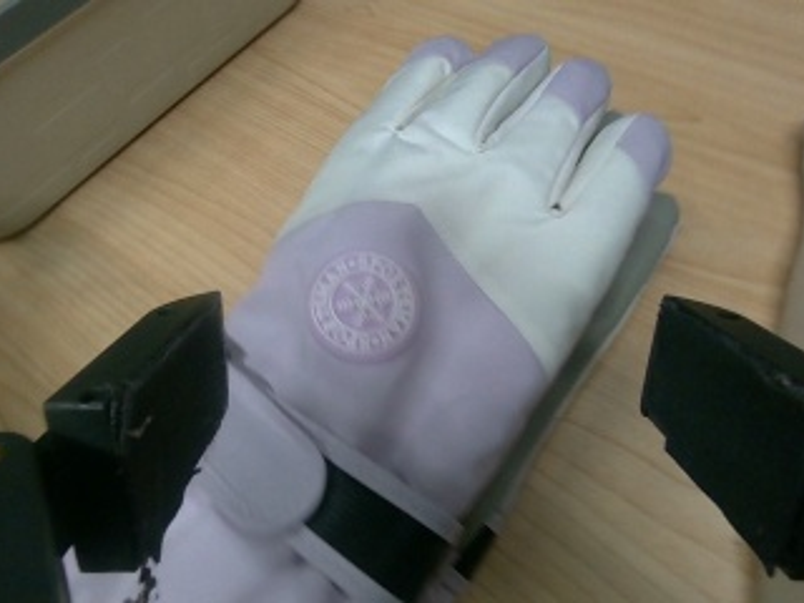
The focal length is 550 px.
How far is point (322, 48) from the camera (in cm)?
31.7
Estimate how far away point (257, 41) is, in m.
0.329
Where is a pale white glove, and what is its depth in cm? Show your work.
Location: (413, 315)
Edges: (268, 264), (525, 418)
Apparent span = sqrt((525 - 268)**2 + (418 - 264)**2) = 300 px
Physical span ~ 8.4 cm
Distance = focal length * physical span / apparent span = 550 * 8.4 / 300 = 15.4 cm
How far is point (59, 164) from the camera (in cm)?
26.9
